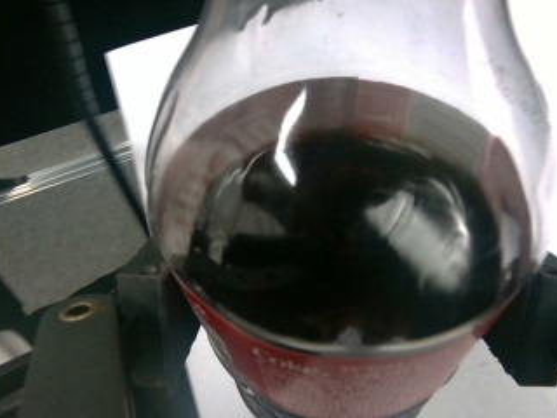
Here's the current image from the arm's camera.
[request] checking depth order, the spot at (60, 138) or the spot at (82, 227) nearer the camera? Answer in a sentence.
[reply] Comparing how far the spot at (60, 138) and the spot at (82, 227) are from the camera, the nearer is the spot at (82, 227).
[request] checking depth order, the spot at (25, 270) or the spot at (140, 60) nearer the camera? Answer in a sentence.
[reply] Comparing how far the spot at (25, 270) and the spot at (140, 60) are from the camera, the nearer is the spot at (140, 60).
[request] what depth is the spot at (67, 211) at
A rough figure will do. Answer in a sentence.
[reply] The photo places the spot at (67, 211) at a depth of 102cm.
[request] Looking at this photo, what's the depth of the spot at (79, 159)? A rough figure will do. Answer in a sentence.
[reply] The range from the camera to the spot at (79, 159) is 114cm.
